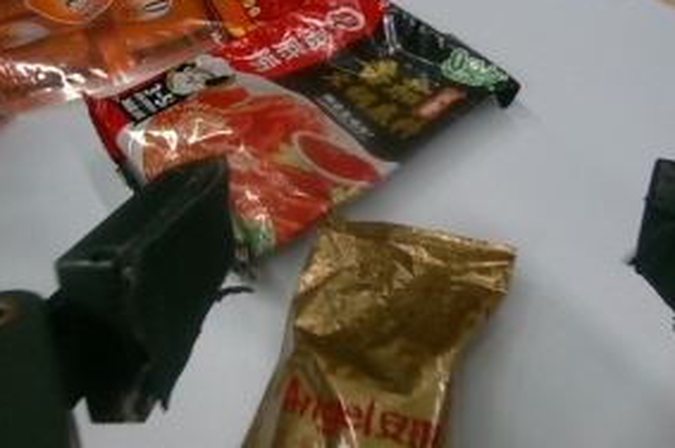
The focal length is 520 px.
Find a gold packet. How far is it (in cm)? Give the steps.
Position in the image: (399, 291)
Endpoints: (288, 316), (453, 371)
Size in the image = sqrt((453 - 288)**2 + (371 - 316)**2) = 174 px
Real size ~ 7.0 cm
Depth = focal length * real size / size in the image = 520 * 7.0 / 174 = 20.9 cm
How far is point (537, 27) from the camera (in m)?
0.380
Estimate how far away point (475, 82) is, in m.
0.300
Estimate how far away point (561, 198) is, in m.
0.281
